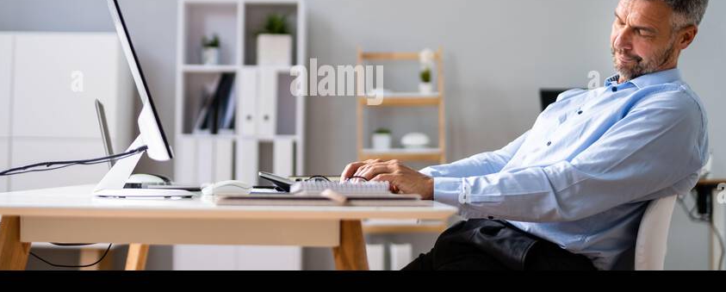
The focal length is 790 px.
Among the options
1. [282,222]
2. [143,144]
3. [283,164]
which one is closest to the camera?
[282,222]

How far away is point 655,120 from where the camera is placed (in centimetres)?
159

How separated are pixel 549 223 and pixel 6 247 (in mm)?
1090

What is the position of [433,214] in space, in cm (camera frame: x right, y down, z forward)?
(11, 10, 120)

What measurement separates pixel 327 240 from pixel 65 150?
2.70 metres

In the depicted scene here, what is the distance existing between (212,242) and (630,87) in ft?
3.31

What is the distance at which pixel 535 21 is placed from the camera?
413 centimetres

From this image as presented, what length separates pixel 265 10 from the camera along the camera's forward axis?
4.05 m

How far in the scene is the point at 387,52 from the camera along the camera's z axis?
13.4 ft

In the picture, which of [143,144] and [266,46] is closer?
[143,144]

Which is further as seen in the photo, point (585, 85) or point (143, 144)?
point (585, 85)

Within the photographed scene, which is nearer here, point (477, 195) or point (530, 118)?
point (477, 195)

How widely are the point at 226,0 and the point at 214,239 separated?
8.62 ft

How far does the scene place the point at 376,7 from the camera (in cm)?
412

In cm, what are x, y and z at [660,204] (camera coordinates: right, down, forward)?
(57, 11, 154)

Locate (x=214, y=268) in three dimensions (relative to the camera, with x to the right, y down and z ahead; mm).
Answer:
(-714, 589, 3794)

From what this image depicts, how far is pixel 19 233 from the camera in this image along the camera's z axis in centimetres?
146

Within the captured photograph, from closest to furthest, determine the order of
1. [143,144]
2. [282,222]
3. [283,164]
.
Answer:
1. [282,222]
2. [143,144]
3. [283,164]

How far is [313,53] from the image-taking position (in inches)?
161

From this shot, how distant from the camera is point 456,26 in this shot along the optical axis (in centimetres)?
413

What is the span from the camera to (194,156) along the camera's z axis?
3777 mm

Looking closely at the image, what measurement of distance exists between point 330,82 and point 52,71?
1.37 meters
